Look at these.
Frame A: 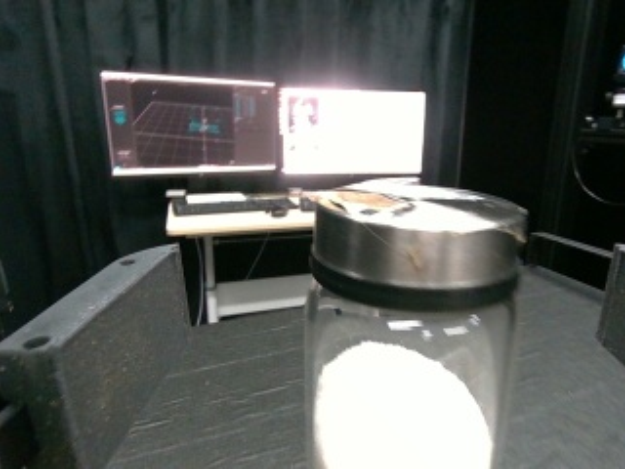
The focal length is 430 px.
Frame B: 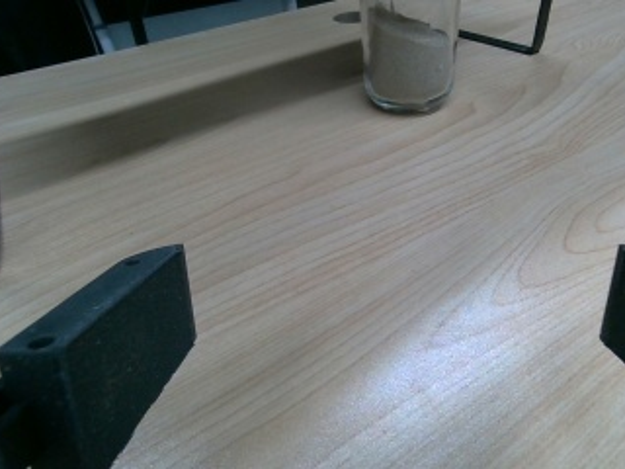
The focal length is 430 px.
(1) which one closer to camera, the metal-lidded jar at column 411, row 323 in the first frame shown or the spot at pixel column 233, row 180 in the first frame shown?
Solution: The metal-lidded jar at column 411, row 323 in the first frame shown
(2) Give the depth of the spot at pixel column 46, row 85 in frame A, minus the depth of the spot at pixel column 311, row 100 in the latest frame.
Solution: 161 centimeters
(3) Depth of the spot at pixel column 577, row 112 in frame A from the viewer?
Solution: 111 centimeters
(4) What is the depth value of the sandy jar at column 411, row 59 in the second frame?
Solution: 22 centimeters
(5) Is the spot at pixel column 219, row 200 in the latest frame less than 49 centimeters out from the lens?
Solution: Yes
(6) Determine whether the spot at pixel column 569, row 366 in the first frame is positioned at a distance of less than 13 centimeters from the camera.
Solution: No
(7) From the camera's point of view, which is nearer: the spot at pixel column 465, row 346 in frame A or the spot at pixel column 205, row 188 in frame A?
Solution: The spot at pixel column 465, row 346 in frame A
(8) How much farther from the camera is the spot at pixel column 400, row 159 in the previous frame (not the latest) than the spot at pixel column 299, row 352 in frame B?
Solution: 170 centimeters
